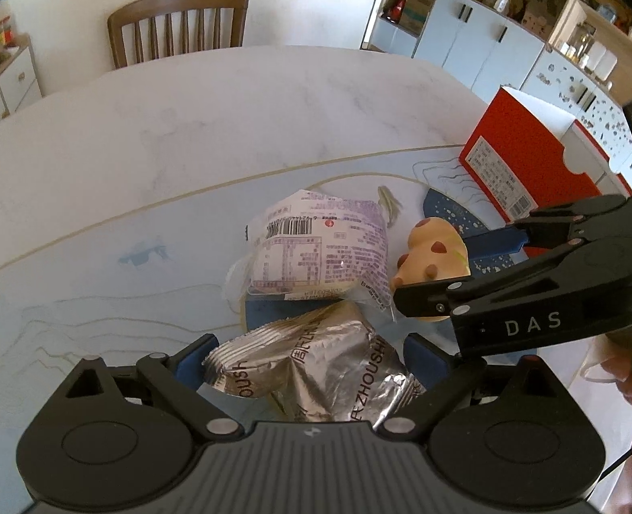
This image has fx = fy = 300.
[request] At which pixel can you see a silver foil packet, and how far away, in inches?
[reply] (314, 375), 4.3 inches
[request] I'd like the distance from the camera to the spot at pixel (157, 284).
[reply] around 6.7 inches
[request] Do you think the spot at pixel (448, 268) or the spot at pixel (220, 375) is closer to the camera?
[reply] the spot at pixel (220, 375)
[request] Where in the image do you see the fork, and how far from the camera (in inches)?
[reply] not found
